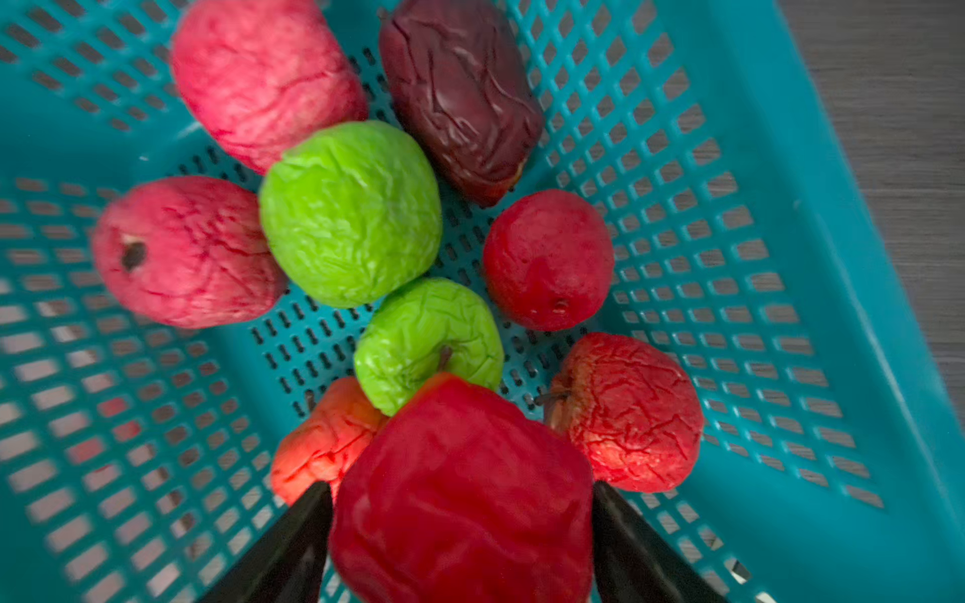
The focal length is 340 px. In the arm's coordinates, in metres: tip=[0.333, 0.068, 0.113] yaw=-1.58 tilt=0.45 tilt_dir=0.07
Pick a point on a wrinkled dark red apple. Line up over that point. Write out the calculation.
Wrinkled dark red apple: at (464, 496)
Going straight down, the gripper lands at: (471, 495)
Offset right in the picture ≈ -0.001 m
Offset up in the picture ≈ 0.013 m
Picture right, in the arm's axes = (cos(yaw), sin(yaw)) = (cos(-1.58), sin(-1.58)) = (-0.009, -1.000)
Picture up, in the arm's axes = (-sin(yaw), cos(yaw)) = (1.000, -0.009)
Move = offset right · picture right + offset up · picture up = -0.001 · (-0.009, -1.000) + 0.013 · (1.000, -0.009) = (0.013, 0.001) m
New position = tip + move = (0.333, 0.068) + (0.013, 0.001) = (0.346, 0.069) m
Length of the move = √(0.013² + 0.001²) = 0.013 m
Lined up before moving (within 0.02 m)? 0.013 < 0.02, so yes
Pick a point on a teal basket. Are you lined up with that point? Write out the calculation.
Teal basket: at (756, 208)
Going straight down, the gripper lands at: (471, 495)
Offset right in the picture ≈ 0.079 m
Offset up in the picture ≈ 0.077 m
Picture right, in the arm's axes = (cos(yaw), sin(yaw)) = (cos(-1.58), sin(-1.58)) = (-0.009, -1.000)
Picture up, in the arm's axes = (-sin(yaw), cos(yaw)) = (1.000, -0.009)
Move = offset right · picture right + offset up · picture up = 0.079 · (-0.009, -1.000) + 0.077 · (1.000, -0.009) = (0.076, -0.080) m
New position = tip + move = (0.333, 0.068) + (0.076, -0.080) = (0.409, -0.012) m
Length of the move = √(0.076² + (-0.080)²) = 0.110 m
Lined up (within 0.02 m)? 0.110 ≥ 0.02, so no
